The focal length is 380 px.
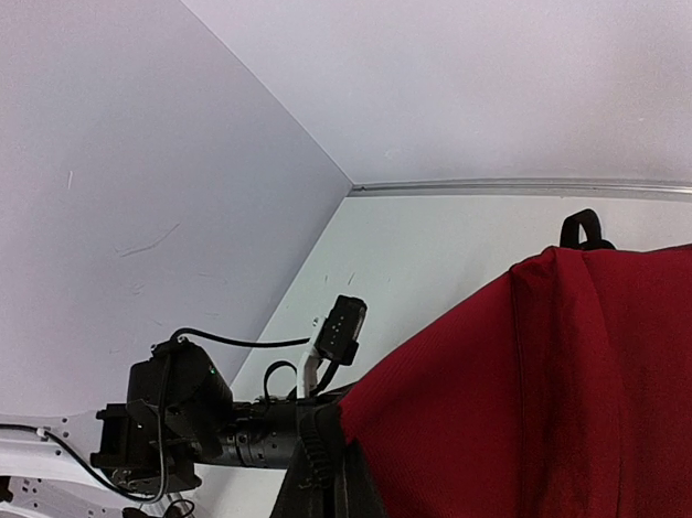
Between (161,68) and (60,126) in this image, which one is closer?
(60,126)

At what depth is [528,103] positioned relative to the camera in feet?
1.429

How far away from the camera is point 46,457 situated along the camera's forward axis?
0.221 meters

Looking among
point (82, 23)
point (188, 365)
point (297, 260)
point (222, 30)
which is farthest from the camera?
point (297, 260)

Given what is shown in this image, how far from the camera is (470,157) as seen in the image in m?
0.590

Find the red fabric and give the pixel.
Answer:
(546,391)

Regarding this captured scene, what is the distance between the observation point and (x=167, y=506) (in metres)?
0.549

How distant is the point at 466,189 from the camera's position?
2.067 ft

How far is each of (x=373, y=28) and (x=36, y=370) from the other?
0.741m

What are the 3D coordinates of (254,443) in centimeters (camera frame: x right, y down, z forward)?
(-6.6, 13.3, 24.7)

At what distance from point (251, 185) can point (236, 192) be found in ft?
0.108

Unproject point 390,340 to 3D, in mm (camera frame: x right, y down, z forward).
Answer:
(62, 114, 527)

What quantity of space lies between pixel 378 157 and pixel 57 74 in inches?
23.86

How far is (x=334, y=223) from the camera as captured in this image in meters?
0.796

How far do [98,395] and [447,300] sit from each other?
596mm

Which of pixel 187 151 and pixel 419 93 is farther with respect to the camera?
pixel 187 151

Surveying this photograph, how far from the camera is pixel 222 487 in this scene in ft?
1.753

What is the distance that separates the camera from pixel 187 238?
0.631m
